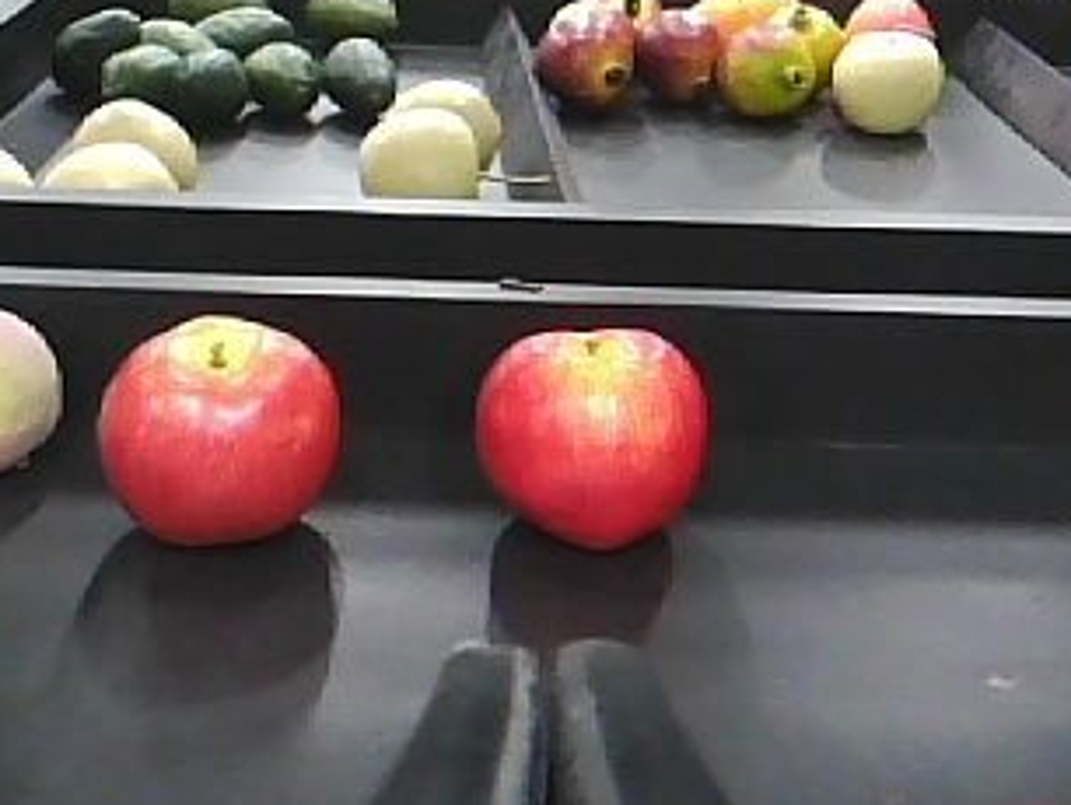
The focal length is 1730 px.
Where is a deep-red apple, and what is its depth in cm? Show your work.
Position in the image: (593, 414)
Edge pixels: (477, 439), (705, 439)
Size in pixels = 705 - 477 = 228 px
Actual size: about 9.5 cm
Depth = focal length * actual size / size in pixels = 1730 * 9.5 / 228 = 72.1 cm
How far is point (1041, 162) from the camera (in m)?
1.291
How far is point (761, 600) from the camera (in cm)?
69.8
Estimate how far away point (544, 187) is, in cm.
108.3
